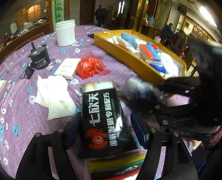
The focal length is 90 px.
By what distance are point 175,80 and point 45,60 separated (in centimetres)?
32.4

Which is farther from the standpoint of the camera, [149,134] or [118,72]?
[118,72]

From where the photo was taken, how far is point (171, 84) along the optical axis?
4.71 inches

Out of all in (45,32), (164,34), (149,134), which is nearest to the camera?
(149,134)

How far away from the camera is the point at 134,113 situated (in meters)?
0.10

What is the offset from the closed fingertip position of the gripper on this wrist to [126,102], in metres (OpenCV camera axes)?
(0.037, -0.012, 0.024)

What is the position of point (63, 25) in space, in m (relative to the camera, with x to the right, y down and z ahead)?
(-0.157, -0.239, 0.214)

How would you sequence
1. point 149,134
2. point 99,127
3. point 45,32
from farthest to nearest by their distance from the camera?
point 45,32 > point 99,127 > point 149,134

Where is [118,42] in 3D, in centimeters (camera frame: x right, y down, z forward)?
(3.6, -14.9, 23.3)

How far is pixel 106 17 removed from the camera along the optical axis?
7.704 ft

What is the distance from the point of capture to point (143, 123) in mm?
86

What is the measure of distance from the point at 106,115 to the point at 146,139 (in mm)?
51

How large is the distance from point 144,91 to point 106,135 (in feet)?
0.25

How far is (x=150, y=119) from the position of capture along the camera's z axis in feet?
0.45

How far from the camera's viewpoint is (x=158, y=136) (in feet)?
0.20

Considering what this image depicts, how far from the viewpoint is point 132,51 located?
0.19 metres

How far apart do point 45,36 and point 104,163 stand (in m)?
0.70

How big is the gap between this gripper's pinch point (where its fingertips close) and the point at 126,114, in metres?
0.04

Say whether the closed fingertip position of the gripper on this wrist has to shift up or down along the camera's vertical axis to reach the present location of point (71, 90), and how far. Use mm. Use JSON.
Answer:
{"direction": "up", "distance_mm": 36}

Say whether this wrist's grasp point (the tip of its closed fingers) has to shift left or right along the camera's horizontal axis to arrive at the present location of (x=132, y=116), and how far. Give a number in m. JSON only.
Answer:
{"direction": "right", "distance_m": 0.034}

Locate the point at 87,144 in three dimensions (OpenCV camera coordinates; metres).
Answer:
(-0.022, 0.062, 0.084)

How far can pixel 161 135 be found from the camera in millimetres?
60

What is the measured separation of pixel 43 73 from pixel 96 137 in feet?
0.70

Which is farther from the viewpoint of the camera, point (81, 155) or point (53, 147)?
point (81, 155)

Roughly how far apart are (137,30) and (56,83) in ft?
7.75

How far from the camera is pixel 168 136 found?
6.1cm

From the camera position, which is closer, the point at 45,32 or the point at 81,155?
the point at 81,155
